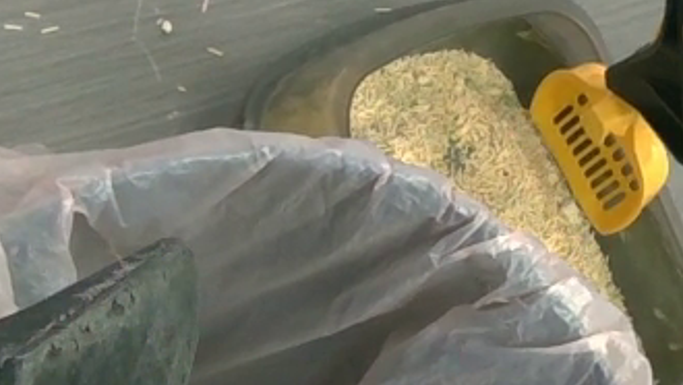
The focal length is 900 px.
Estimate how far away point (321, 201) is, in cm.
25.0
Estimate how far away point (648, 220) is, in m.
0.596
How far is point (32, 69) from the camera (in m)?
0.466
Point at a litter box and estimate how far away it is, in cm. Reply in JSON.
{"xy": [528, 32], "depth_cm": 57.0}
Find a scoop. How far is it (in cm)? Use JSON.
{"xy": [601, 139], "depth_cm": 49.0}
